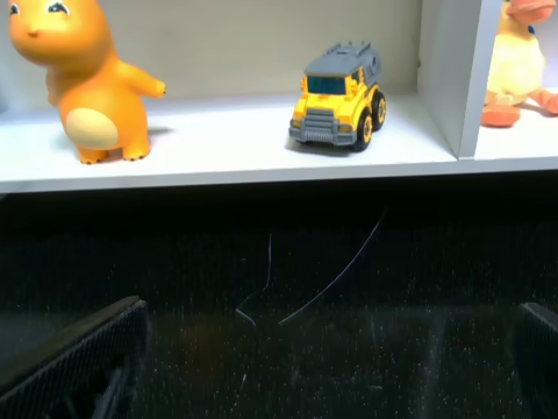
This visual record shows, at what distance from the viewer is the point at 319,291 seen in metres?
0.314

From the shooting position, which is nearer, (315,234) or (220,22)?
(315,234)

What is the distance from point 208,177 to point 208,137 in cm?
7.3

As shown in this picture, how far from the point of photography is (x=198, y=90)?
47.6cm

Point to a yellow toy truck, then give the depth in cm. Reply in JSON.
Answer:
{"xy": [338, 99], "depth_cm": 28.7}

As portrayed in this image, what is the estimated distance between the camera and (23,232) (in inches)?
17.87

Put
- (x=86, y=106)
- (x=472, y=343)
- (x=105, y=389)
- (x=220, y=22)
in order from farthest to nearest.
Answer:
(x=220, y=22), (x=86, y=106), (x=472, y=343), (x=105, y=389)

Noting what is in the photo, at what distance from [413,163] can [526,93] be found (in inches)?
5.90

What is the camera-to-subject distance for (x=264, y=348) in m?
0.275

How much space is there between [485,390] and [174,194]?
1.278ft

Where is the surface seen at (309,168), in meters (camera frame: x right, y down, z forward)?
(0.025, -0.032, 0.293)

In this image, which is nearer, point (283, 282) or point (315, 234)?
point (283, 282)

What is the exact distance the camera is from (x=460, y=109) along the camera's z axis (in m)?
0.272

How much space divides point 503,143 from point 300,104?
0.168 m

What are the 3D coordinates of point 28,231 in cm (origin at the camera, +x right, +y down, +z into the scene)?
(-28.7, 2.5, 45.2)

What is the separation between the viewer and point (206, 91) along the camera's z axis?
475 millimetres

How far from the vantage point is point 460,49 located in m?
0.267

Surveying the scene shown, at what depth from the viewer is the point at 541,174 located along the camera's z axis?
42.0 cm
